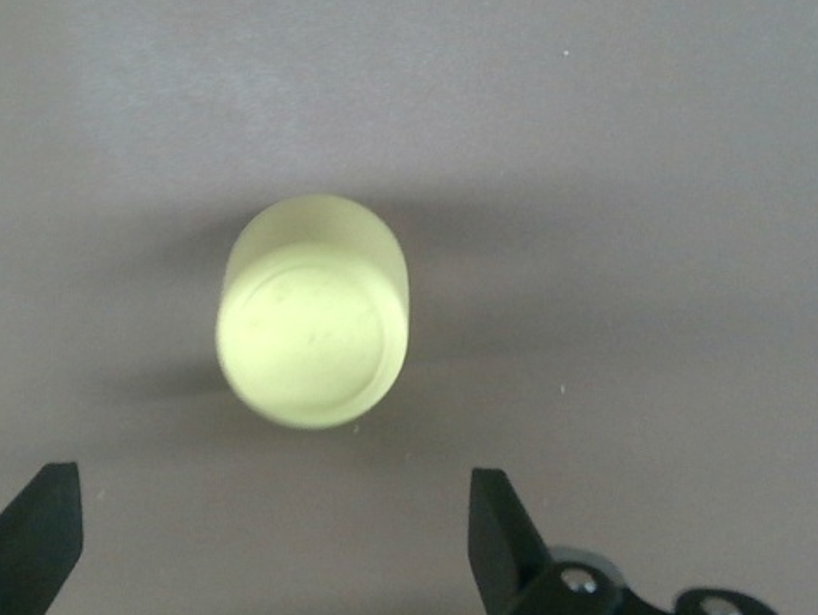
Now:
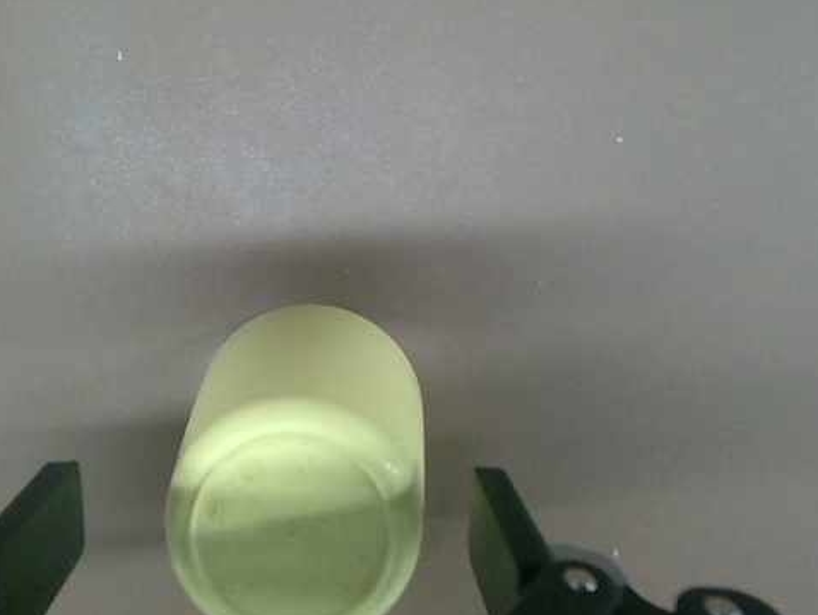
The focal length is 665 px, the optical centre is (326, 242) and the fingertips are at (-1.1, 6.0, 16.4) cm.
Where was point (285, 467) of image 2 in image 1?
[305, 290]
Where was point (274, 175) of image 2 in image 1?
[282, 88]
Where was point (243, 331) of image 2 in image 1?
[259, 216]
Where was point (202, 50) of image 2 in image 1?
out of view
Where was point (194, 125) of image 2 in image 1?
[215, 47]
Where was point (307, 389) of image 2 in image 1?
[317, 238]
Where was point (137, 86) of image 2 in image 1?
[166, 14]
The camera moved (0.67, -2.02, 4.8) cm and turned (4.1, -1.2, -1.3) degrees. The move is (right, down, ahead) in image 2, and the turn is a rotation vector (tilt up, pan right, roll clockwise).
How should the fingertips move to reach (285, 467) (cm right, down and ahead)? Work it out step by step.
Same point in image 1: (305, 290)
Lens distortion: small
With the camera's turn undone = (305, 290) rotated by (-4.1, 1.2, 1.3) degrees = (317, 338)
Shift in y = 338 - 467 = -129 px
Pixels from centre = 338 - 242 = 96 px
Depth = (focal length * move down - pixels from centre * move ahead) / shift = (665 * (-2.02) - 96 * 4.8) / (-129) = (-1343.3 - 460.8) / (-129) = -1804.1 / (-129) = 14.0 cm
Right of the camera = (x - centre x) * depth / focal length = (285 - 326) * 14.0 / 665 = -0.9 cm
Down from the camera = (y - centre y) * depth / focal length = (467 - 242) * 14.0 / 665 = 4.7 cm
Offset = (right, down, depth) - fingertips = (-0.9, 4.7, 14.0) - (-1.1, 6.0, 16.4) = (0.2, -1.3, -2.4) cm
Between the fingers? maybe
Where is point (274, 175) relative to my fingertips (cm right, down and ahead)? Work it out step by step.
Same point in image 1: (282, 88)
Lens distortion: small
With the camera's turn undone = (282, 88) rotated by (-4.1, 1.2, 1.3) degrees = (299, 137)
Shift in y = 137 - 175 = -38 px
Pixels from centre = 137 - 242 = -105 px
Depth = (focal length * move down - pixels from centre * move ahead) / shift = (665 * (-2.02) - (-105) * 4.8) / (-38) = (-1343.3 - (-504)) / (-38) = -839.3 / (-38) = 22.1 cm
Right of the camera = (x - centre x) * depth / focal length = (274 - 326) * 22.1 / 665 = -1.7 cm
Down from the camera = (y - centre y) * depth / focal length = (175 - 242) * 22.1 / 665 = -2.2 cm
Offset = (right, down, depth) - fingertips = (-1.7, -2.2, 22.1) - (-1.1, 6.0, 16.4) = (-0.6, -8.2, 5.7) cm
Between the fingers? no
